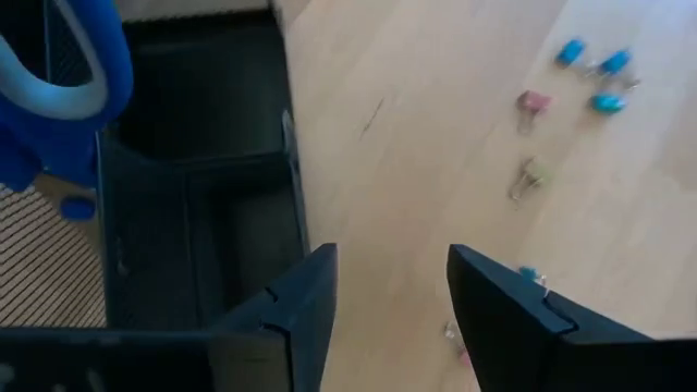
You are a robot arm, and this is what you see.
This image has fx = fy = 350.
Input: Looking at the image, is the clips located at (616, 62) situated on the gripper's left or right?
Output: Should be right.
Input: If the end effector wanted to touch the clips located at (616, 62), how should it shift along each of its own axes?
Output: Shift 16.1 cm to the right, 6.2 cm up and 14.7 cm forward.
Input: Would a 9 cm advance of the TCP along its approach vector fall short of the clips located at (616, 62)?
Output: Yes
